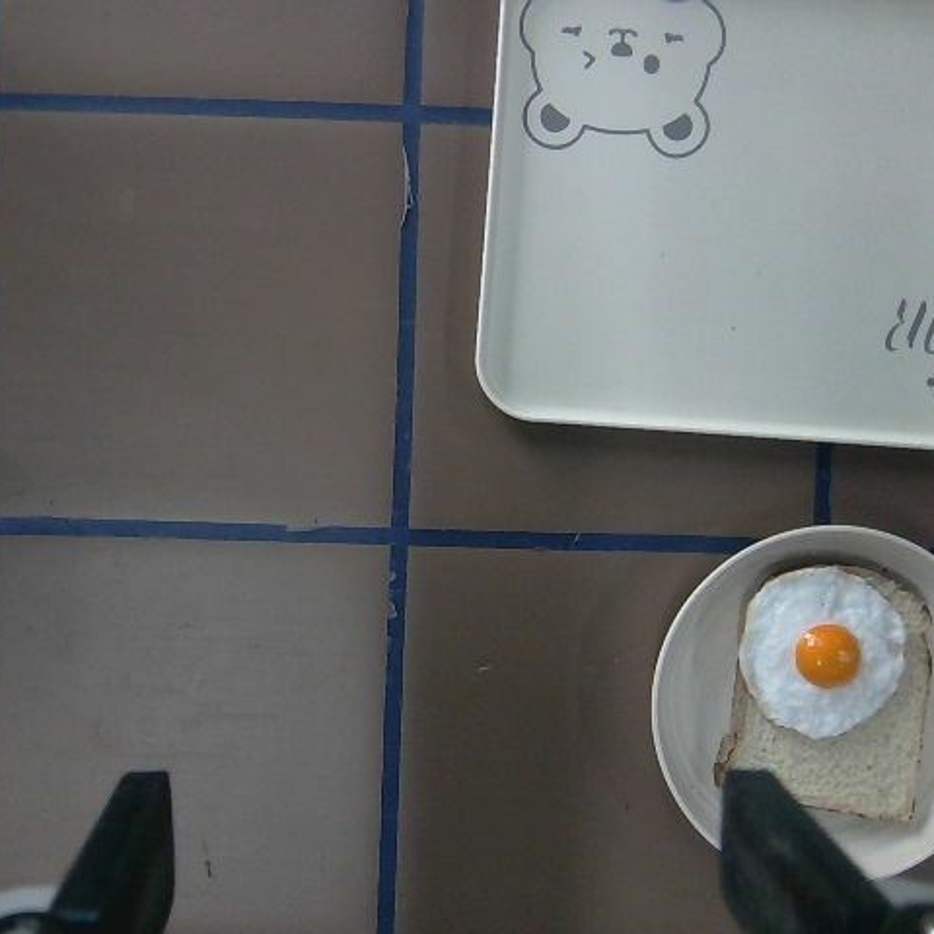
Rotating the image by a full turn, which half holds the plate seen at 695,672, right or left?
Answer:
right
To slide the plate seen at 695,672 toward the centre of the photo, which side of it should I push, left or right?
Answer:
right
